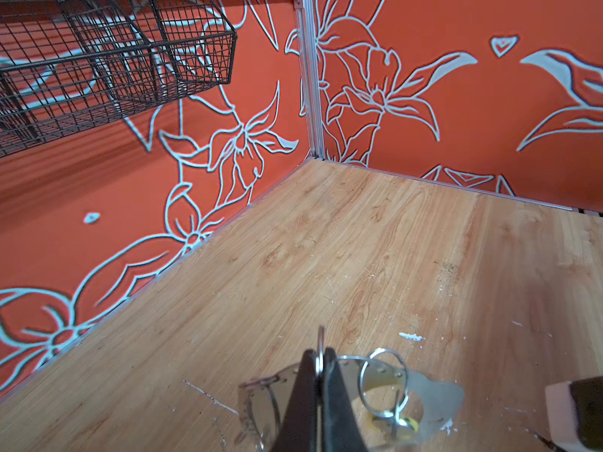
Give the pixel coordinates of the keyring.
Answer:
(406, 398)

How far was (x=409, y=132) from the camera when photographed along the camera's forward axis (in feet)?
2.080

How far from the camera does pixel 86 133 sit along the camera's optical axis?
0.376 metres

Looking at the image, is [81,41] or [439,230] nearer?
[81,41]

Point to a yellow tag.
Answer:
(380, 382)

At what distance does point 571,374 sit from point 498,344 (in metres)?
0.070

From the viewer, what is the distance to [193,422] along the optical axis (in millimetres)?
302

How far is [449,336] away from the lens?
321 millimetres

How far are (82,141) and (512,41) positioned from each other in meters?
0.733

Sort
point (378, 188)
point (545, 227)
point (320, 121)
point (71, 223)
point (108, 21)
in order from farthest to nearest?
point (320, 121)
point (378, 188)
point (545, 227)
point (71, 223)
point (108, 21)

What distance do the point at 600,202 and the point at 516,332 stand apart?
421 mm

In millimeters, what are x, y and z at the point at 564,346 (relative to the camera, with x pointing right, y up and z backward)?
(319, -137, -289)

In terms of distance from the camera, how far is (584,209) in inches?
19.74

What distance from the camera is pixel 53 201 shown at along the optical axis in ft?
1.214

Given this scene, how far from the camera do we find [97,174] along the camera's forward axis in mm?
399

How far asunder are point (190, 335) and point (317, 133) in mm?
621

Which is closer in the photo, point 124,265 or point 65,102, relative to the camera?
point 65,102

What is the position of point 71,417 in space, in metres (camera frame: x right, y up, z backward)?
(-0.274, -0.214, -0.330)

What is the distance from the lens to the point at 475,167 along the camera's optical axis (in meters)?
0.585
